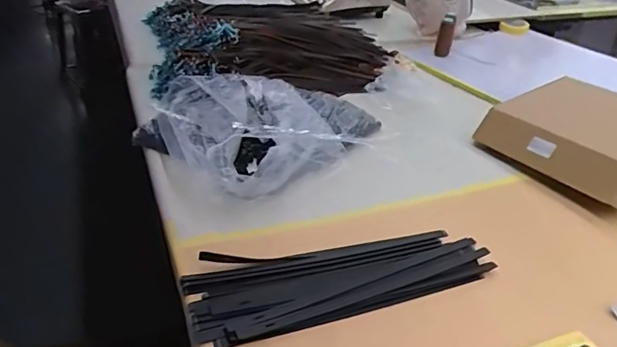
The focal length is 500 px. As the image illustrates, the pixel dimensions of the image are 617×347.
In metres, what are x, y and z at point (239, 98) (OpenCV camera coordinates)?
(-0.148, -0.162, 1.074)

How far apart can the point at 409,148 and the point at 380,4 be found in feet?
3.172

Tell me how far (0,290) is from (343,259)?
3.534ft

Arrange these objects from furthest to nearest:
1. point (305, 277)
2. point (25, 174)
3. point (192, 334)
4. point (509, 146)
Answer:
point (25, 174), point (509, 146), point (305, 277), point (192, 334)

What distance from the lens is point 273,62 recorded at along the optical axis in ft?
3.962

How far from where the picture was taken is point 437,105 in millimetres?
1231

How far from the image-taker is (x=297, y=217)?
2.726 ft

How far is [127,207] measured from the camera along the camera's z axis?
48.83 inches

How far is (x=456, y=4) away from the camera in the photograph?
67.81 inches

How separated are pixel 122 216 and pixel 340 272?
29.08 inches

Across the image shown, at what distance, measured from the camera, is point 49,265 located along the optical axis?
1.308 m

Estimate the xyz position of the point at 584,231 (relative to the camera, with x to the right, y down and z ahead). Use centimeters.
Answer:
(48.6, 10.2, 87.3)

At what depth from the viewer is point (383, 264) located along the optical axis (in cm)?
73.2

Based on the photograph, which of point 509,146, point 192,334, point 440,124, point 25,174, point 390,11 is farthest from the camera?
point 390,11

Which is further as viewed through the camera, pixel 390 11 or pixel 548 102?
pixel 390 11

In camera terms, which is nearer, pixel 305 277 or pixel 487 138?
pixel 305 277

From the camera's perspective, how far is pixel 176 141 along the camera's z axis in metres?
0.926

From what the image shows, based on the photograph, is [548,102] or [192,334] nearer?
[192,334]

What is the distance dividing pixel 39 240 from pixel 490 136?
118.6 cm

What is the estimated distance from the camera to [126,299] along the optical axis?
46.05 inches

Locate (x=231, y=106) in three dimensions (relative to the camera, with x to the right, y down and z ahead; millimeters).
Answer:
(-163, -142, 1056)

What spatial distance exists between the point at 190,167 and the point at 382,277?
37.7 cm

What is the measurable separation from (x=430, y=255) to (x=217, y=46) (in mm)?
729
